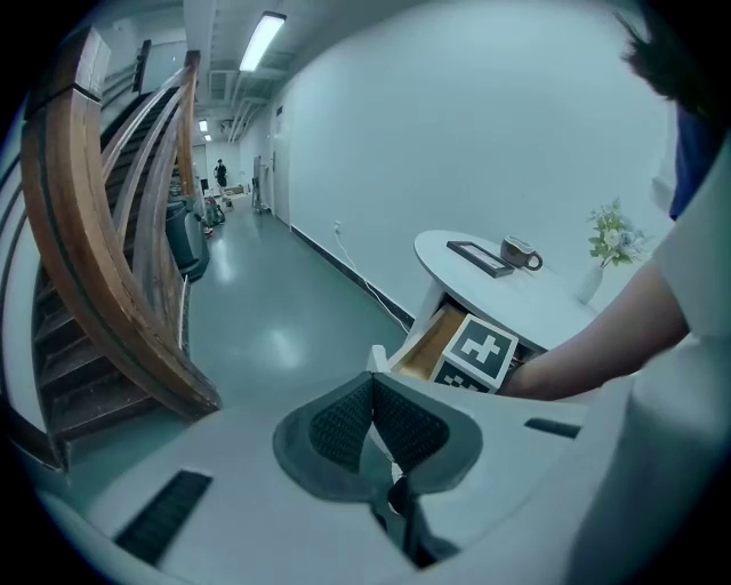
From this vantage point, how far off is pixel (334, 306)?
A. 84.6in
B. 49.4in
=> B
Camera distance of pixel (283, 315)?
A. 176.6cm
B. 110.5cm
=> B
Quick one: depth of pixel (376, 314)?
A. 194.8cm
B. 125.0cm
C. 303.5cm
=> B
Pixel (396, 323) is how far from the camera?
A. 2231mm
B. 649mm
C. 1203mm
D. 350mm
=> C
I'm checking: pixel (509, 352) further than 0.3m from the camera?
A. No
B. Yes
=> A
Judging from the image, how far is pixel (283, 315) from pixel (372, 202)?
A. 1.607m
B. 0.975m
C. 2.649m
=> B
